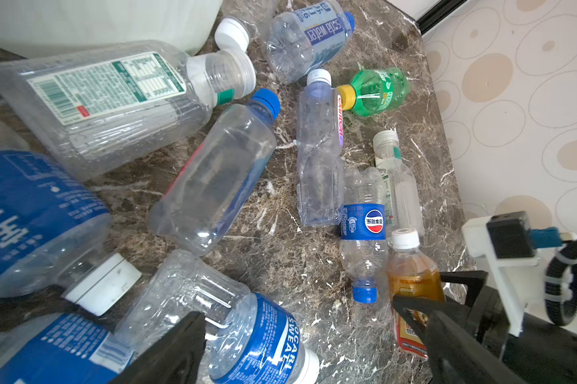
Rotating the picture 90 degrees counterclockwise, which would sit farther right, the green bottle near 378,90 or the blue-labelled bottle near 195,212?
the blue-labelled bottle
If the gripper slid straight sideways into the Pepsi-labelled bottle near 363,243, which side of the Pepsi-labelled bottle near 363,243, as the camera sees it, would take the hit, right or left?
left
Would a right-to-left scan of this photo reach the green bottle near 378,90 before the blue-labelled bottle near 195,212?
yes
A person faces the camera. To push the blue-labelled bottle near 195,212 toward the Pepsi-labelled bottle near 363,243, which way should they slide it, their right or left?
left
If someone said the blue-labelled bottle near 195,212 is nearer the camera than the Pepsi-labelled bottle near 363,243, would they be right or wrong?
right
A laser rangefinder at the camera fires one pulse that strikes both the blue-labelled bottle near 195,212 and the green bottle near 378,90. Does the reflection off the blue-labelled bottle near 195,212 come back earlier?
yes
